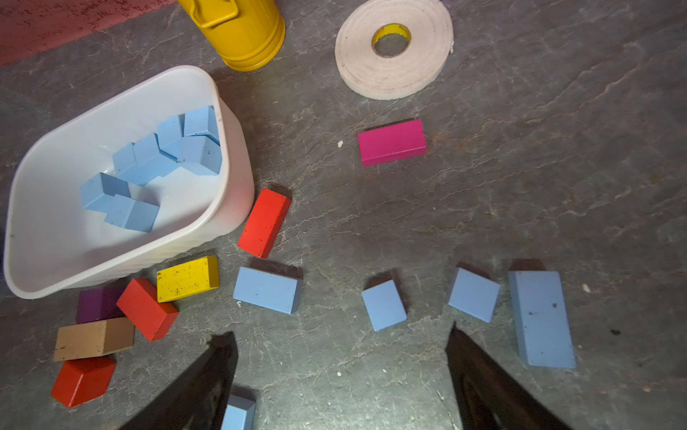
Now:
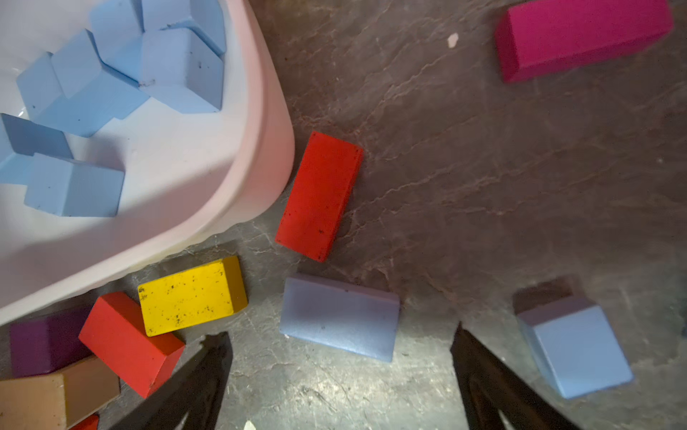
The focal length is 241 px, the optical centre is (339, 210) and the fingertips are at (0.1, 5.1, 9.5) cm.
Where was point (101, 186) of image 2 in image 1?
[146, 213]
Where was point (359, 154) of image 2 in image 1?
[288, 200]
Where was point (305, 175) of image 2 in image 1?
[257, 210]
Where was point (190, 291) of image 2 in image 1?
[187, 274]
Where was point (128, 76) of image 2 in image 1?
[173, 157]
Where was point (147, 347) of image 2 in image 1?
[156, 308]
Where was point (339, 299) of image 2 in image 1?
[266, 278]
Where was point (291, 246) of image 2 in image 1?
[245, 249]
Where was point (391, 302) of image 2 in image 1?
[293, 280]
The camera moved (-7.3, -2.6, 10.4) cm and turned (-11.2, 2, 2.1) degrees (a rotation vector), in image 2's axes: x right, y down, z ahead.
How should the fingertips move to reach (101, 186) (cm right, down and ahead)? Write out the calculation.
In image 1: (146, 213)
Lens distortion: small
With the camera's turn undone = (146, 213) rotated by (11.2, -2, -2.1) degrees = (128, 172)
Parallax in x = 128 - 101 = 27 px
Pixels from centre = 128 - 339 = -211 px
Depth = (focal length * move right - pixels from centre * move ahead) / parallax = (241 * (-7.3) - (-211) * 10.4) / 27 = (-1759.3 - (-2194.4)) / 27 = 435.1 / 27 = 16.1 cm
Right of the camera = (x - centre x) * depth / focal length = (101 - 339) * 16.1 / 241 = -15.9 cm
Down from the camera = (y - centre y) * depth / focal length = (186 - 210) * 16.1 / 241 = -1.6 cm
Offset = (right, down, depth) - fingertips = (-15.9, -1.6, 16.1) - (0.1, 5.1, 9.5) = (-16.0, -6.7, 6.6) cm
Between the fingers? no
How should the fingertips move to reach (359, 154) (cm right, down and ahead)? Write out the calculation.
In image 1: (288, 200)
Lens distortion: small
With the camera's turn undone = (288, 200) rotated by (11.2, -2, -2.1) degrees = (276, 154)
Parallax in x = 276 - 359 = -83 px
Pixels from centre = 276 - 339 = -63 px
Depth = (focal length * move right - pixels from centre * move ahead) / parallax = (241 * (-7.3) - (-63) * 10.4) / (-83) = (-1759.3 - (-655.2)) / (-83) = -1104.1 / (-83) = 13.3 cm
Right of the camera: about 1.1 cm
Down from the camera: about -2.9 cm
Offset = (right, down, depth) - fingertips = (1.1, -2.9, 13.3) - (0.1, 5.1, 9.5) = (1.0, -8.0, 3.8) cm
Between the fingers? no
